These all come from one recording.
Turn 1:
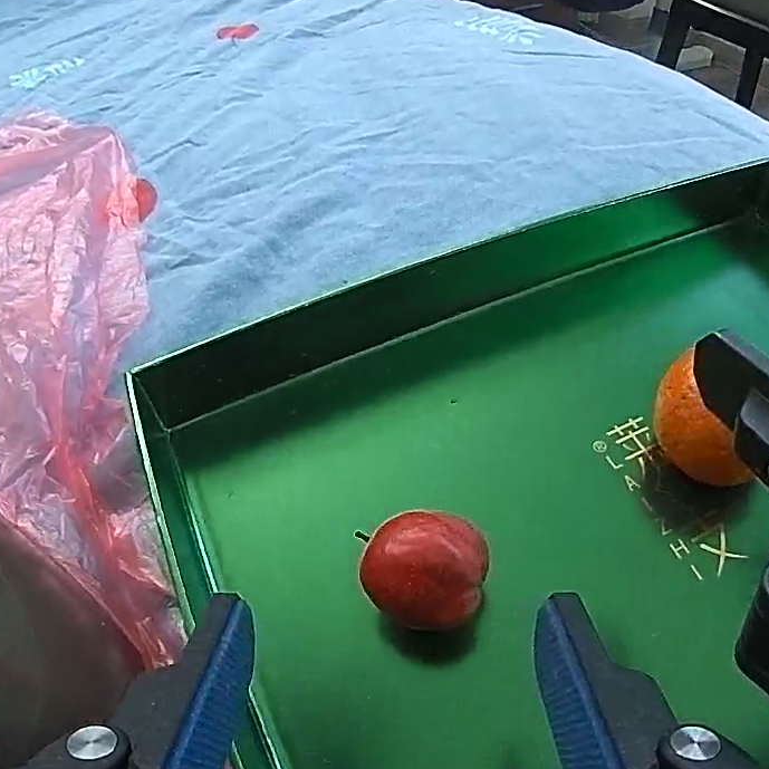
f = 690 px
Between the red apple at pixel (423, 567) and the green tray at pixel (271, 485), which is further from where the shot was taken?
The green tray
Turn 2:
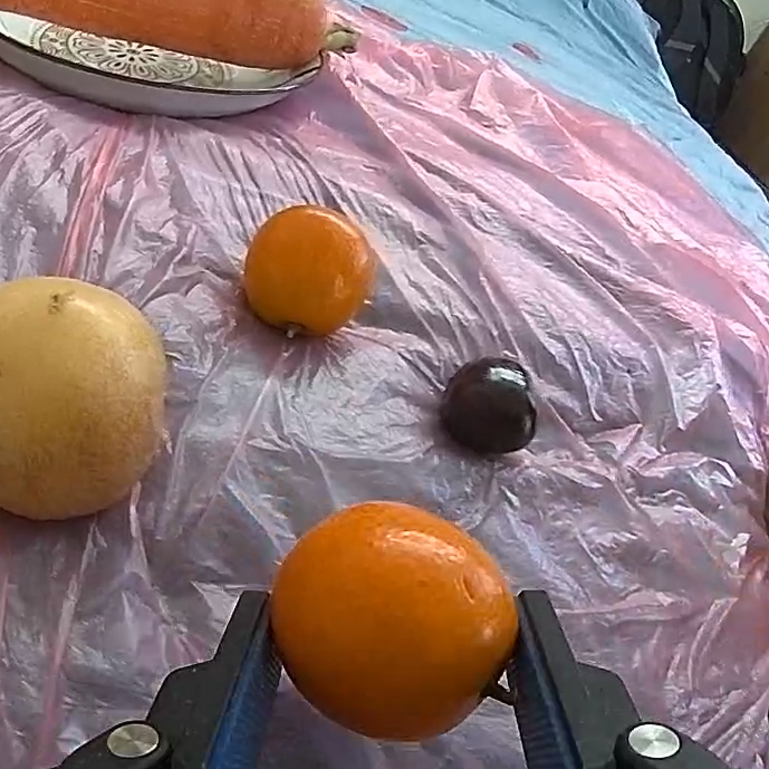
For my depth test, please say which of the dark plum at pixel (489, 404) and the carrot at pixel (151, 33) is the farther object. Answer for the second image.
The carrot
